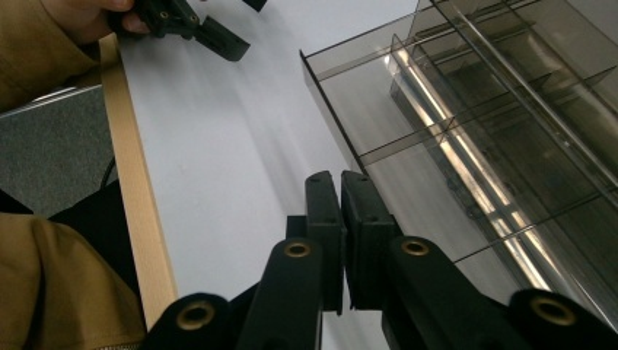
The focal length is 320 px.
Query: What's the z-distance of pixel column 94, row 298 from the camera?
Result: 263 mm
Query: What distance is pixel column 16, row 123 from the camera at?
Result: 1129 mm
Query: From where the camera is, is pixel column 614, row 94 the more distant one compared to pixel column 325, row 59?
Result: Yes
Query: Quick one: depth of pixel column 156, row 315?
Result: 242 mm
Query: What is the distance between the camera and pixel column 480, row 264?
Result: 232 mm
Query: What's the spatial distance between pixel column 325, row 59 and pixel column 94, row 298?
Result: 267 mm
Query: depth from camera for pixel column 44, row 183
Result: 1029 mm
